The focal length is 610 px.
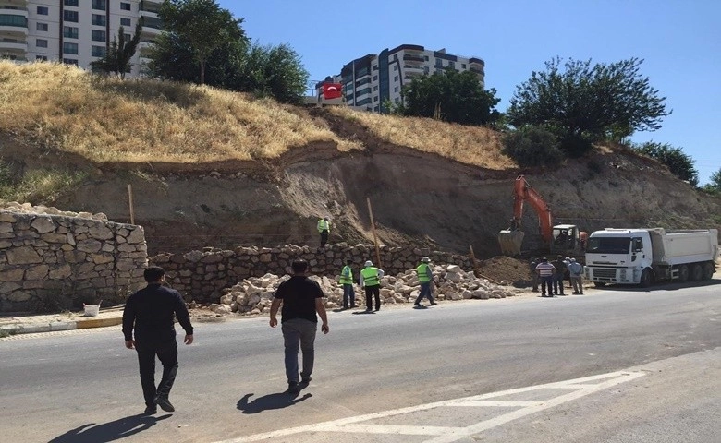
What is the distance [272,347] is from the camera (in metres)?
10.0

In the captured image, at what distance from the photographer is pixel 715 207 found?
44.2m

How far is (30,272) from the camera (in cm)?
1473

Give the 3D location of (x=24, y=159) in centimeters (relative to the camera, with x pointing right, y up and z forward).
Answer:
(-1191, 221, 2153)

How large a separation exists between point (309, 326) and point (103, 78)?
28.2 meters

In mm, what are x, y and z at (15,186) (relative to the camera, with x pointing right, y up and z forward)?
(-11464, 1151, 20172)

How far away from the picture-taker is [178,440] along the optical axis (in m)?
5.39

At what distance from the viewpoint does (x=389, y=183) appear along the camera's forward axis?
30203 millimetres

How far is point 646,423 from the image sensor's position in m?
5.86

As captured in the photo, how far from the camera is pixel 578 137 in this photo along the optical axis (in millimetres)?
41406

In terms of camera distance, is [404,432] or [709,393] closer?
[404,432]

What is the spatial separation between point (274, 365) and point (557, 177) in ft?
108

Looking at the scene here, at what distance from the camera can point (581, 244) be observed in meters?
29.1

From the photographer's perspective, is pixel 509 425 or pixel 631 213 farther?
pixel 631 213

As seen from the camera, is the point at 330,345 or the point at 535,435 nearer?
the point at 535,435

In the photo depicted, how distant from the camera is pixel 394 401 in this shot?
6.66 meters

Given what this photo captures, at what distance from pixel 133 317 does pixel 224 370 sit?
2368 mm

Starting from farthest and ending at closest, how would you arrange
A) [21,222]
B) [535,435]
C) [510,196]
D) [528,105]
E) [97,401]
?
[528,105]
[510,196]
[21,222]
[97,401]
[535,435]

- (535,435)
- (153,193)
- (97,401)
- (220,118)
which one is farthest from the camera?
(220,118)

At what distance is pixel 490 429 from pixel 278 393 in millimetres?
2562

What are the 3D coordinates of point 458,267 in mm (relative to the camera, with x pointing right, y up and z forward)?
(3524, -1653, 21953)

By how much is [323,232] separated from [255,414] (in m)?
16.3

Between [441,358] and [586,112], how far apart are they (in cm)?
3816
